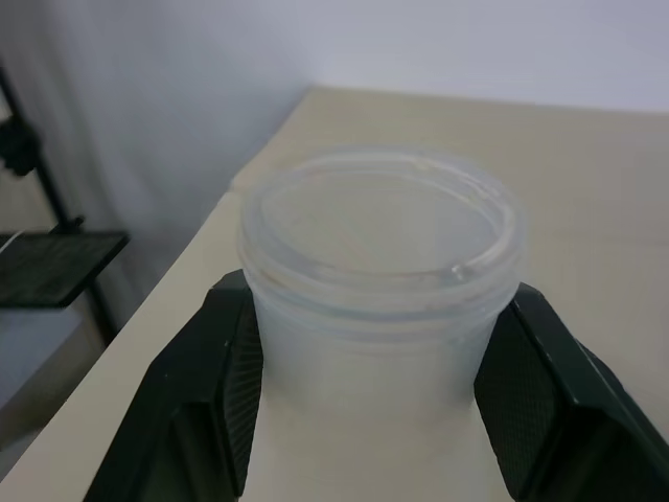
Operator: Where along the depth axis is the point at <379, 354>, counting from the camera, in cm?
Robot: Around 7 cm.
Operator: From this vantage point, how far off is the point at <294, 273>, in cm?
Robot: Around 6 cm.
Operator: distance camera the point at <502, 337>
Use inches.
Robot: Around 3 in.
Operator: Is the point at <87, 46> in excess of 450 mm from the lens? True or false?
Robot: True.
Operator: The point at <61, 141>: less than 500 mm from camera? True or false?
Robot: False.
